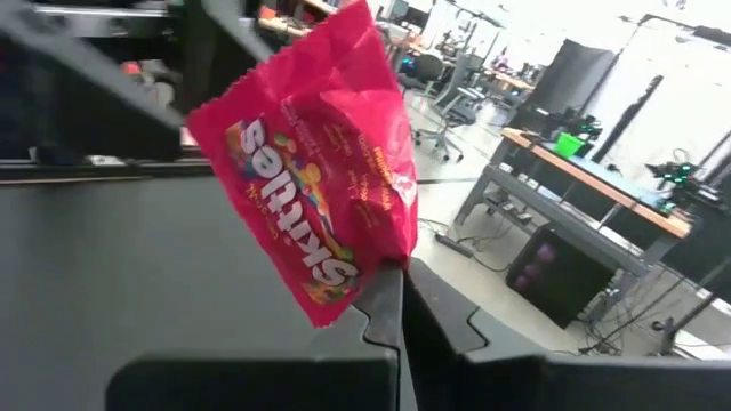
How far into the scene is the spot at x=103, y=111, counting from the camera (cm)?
9.7cm.
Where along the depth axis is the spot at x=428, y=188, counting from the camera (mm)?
3403mm.
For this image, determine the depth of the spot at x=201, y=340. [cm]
39.7cm.
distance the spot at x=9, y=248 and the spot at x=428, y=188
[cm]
315.7cm.
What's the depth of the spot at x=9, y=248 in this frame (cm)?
39.6cm.
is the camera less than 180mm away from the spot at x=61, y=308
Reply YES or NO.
NO.
